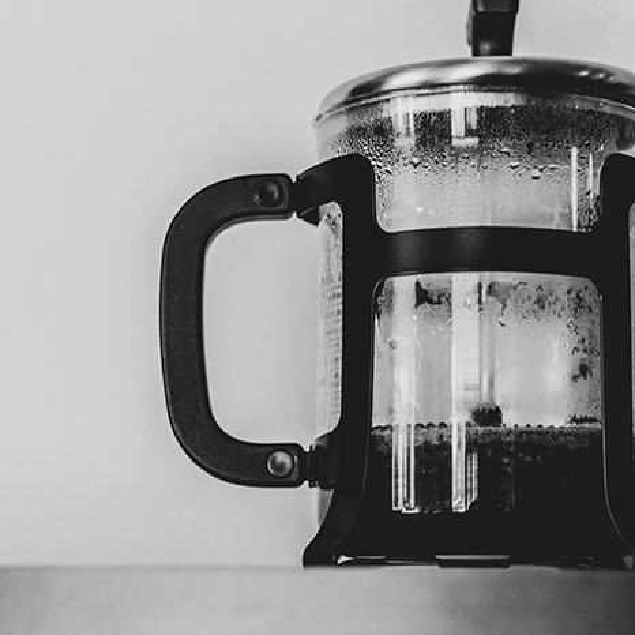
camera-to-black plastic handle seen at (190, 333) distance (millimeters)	695
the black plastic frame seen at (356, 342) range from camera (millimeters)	670
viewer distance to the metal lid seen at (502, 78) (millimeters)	672
